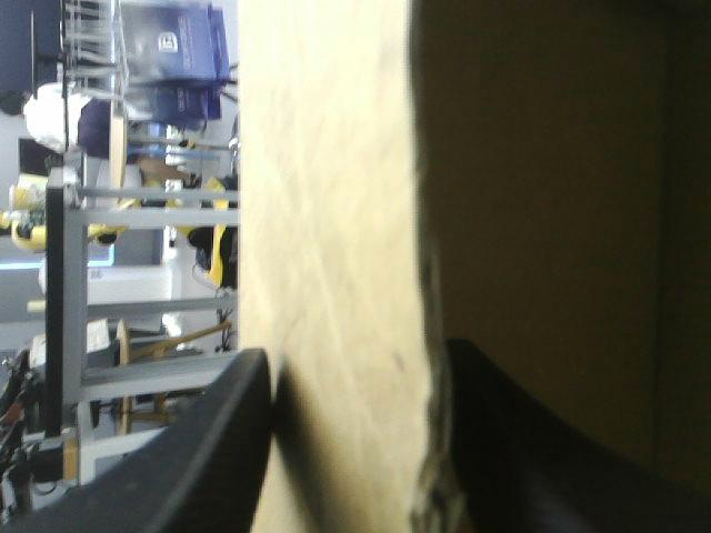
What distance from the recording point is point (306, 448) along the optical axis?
10.3 centimetres

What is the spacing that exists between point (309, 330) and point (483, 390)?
3.4 centimetres

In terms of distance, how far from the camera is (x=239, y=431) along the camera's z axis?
90 mm

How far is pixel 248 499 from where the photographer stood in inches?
3.74

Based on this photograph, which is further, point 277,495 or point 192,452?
point 277,495

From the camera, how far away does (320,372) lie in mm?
101

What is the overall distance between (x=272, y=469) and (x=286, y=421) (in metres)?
0.01

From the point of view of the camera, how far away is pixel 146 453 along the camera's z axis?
0.08 m

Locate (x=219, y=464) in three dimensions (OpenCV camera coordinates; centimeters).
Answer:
(-1.9, 3.2, 7.9)

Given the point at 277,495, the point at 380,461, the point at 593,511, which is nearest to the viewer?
the point at 593,511

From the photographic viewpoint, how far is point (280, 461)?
114 mm

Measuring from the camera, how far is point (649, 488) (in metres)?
0.07

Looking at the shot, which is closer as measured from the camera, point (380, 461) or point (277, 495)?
point (380, 461)

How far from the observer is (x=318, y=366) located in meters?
0.10

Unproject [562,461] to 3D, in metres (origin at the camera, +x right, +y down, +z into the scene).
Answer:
(0.027, 0.029, 0.072)
